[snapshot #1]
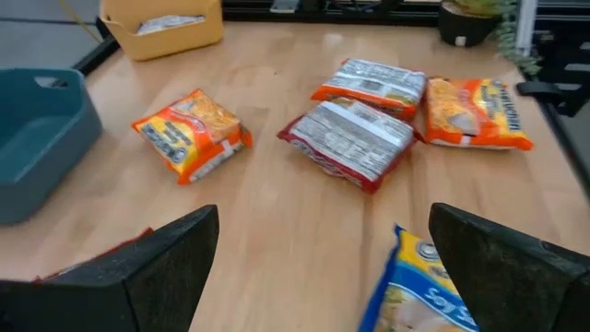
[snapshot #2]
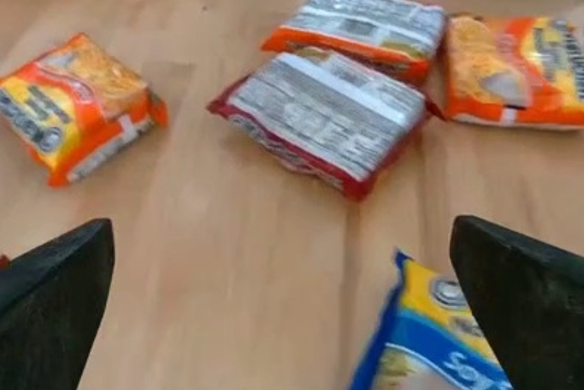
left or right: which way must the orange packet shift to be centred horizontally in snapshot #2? left
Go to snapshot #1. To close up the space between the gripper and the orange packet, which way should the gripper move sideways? right
